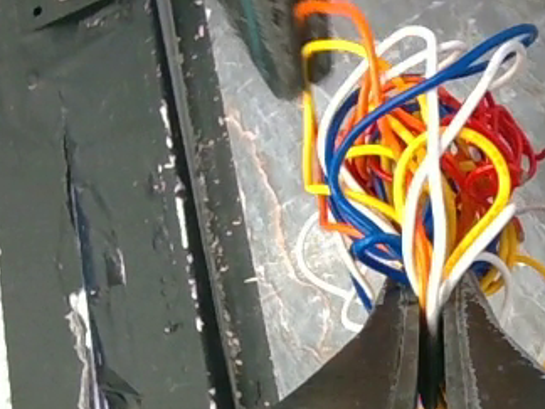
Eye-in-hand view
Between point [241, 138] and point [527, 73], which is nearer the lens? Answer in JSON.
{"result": "point [527, 73]"}

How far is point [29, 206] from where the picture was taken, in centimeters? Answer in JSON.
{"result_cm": 43}

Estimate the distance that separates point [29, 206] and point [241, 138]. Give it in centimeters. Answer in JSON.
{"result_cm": 13}

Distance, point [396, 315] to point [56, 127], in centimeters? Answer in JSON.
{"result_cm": 35}

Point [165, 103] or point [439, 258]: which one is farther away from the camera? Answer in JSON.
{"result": "point [165, 103]"}

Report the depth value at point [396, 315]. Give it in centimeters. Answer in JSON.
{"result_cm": 11}

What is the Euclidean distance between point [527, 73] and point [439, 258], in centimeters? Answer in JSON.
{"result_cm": 21}

